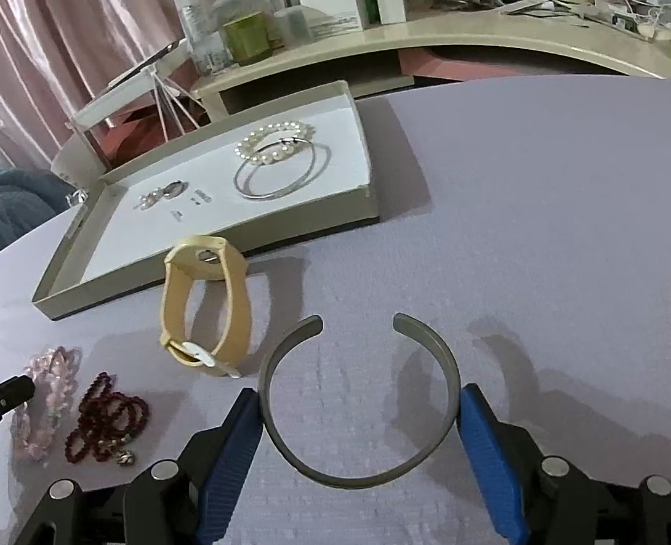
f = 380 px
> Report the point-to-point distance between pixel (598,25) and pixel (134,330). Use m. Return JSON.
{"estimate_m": 0.842}
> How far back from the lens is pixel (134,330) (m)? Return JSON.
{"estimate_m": 0.227}
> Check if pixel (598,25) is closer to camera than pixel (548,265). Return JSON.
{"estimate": false}
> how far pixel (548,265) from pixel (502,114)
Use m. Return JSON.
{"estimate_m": 0.170}
